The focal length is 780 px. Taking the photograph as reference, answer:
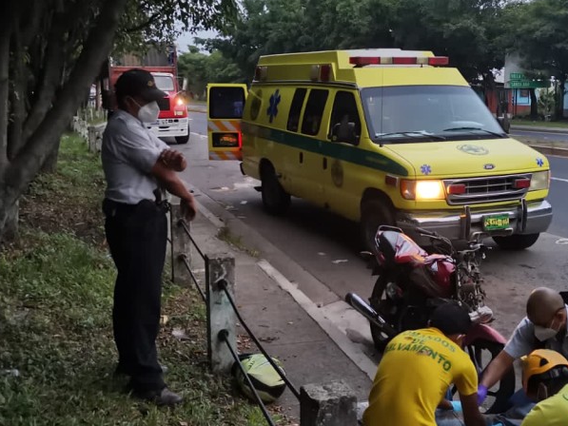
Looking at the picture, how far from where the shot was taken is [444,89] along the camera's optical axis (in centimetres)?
936

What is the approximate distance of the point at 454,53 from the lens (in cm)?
3385

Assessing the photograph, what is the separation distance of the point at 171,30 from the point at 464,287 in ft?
42.7

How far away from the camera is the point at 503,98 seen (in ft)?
43.9

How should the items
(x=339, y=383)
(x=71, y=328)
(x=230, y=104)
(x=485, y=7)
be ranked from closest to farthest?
(x=339, y=383), (x=71, y=328), (x=230, y=104), (x=485, y=7)

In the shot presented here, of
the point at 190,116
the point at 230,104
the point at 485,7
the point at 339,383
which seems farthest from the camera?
the point at 190,116

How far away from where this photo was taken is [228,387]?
4808mm

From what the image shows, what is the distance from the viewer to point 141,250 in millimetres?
4345

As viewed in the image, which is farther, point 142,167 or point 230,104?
point 230,104

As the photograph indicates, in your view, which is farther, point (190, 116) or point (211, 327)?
point (190, 116)

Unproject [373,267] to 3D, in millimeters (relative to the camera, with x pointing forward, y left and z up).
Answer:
(5885, -677, -413)

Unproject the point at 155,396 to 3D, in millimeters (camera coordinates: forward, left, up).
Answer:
(4400, 708, -1013)

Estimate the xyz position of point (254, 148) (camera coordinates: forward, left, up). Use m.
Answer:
(12.49, 0.47, 1.02)

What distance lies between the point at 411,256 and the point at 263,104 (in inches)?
279

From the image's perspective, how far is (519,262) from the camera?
28.7 feet

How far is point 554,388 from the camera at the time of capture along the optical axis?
13.2ft

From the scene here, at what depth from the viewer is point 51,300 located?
614 cm

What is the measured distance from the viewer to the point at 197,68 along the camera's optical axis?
7947 centimetres

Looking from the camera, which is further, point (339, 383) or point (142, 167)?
point (142, 167)

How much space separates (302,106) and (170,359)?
237 inches

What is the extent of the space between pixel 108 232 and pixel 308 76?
6542mm

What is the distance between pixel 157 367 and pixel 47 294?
2.15 metres

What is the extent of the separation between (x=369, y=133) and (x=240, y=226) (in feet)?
10.5
